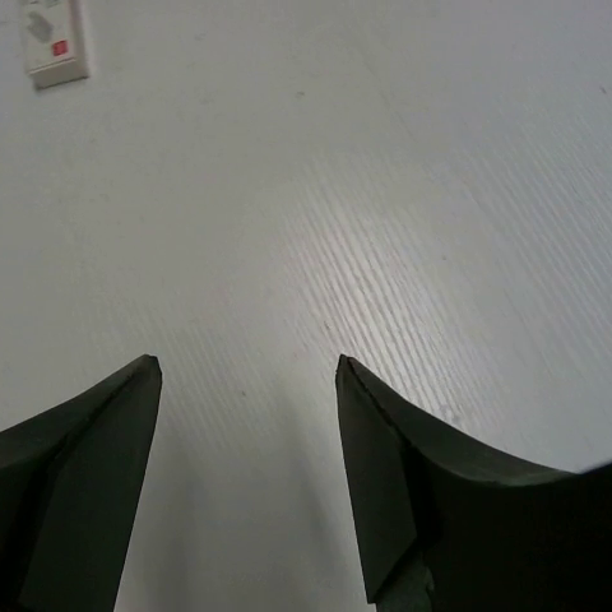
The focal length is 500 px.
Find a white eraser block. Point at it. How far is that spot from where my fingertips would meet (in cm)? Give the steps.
Where the fingertips would meet: at (246, 369), depth ≈ 14.9 cm
White eraser block: at (51, 22), depth ≈ 27.6 cm
Forward = object depth - fingertip depth = 27.6 - 14.9 = 12.7 cm
Right of the fingertips ≈ -11.5 cm
Down from the fingertips ≈ -18.0 cm
Straight-line distance = √(forward² + right² + down²) = √(12.7² + (-11.5)² + (-18.0)²) = 24.9 cm
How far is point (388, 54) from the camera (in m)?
0.27
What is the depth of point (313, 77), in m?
0.27
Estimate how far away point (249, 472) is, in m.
0.24
